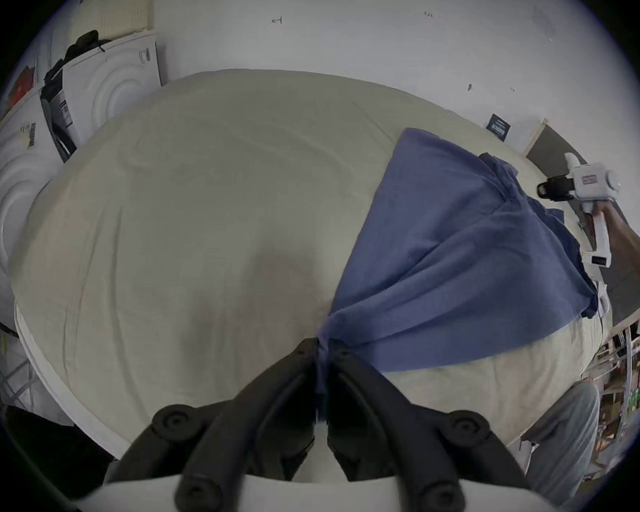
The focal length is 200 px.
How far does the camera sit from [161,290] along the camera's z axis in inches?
4.84

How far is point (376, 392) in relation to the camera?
0.062 meters

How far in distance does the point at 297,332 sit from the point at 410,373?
0.098 meters

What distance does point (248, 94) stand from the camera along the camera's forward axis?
35.1cm

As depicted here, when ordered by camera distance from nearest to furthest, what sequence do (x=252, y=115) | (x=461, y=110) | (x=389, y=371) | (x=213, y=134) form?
1. (x=389, y=371)
2. (x=213, y=134)
3. (x=252, y=115)
4. (x=461, y=110)

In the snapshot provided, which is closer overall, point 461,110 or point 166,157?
point 166,157

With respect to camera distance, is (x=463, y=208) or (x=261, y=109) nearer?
(x=463, y=208)

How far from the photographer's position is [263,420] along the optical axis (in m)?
0.048

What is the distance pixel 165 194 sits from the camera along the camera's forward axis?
169 mm

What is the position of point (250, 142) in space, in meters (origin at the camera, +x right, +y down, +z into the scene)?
(-0.091, -0.149, 0.229)

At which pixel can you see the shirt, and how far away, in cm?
[444, 263], 18.3 cm

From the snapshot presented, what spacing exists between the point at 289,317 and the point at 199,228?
10.9 centimetres

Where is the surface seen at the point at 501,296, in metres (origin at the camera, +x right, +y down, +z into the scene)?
(0.212, 0.048, 0.171)

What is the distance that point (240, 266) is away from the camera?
0.470ft

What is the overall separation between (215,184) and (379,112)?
388 mm

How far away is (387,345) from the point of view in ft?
0.462

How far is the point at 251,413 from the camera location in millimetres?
50

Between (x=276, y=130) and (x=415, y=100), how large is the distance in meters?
0.702
